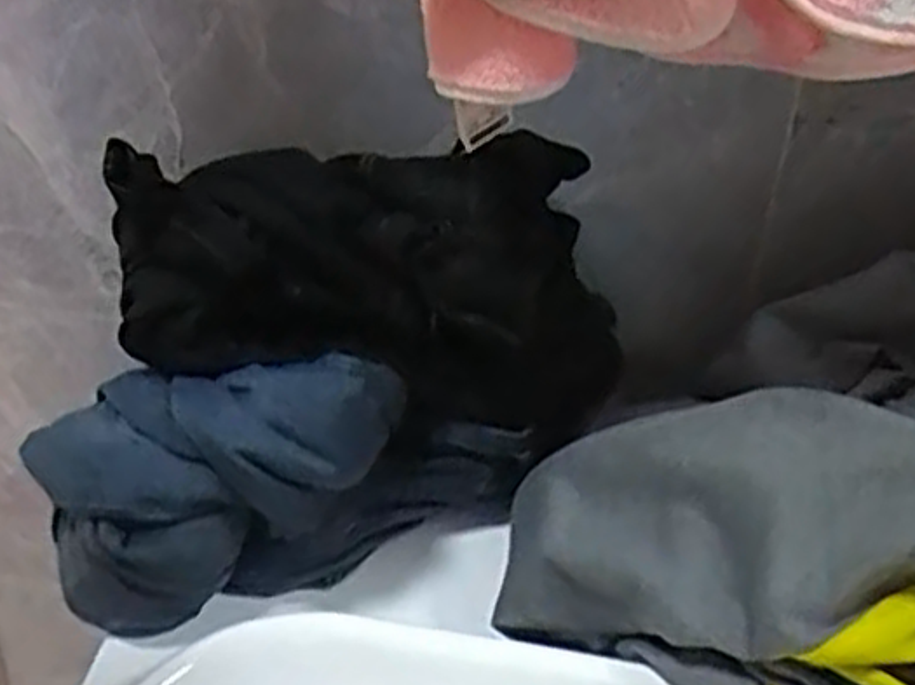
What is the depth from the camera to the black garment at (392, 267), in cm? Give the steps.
Edges: (120, 322), (613, 309)
True size across the line of sight ≈ 25.2 cm
Apparent size = √((613 - 120)² + (322 - 309)²) = 493 px
Focal length ≈ 1100 px
Distance from the camera = focal length × true size / apparent size = 1100 × 25.2 / 493 = 56.2 cm
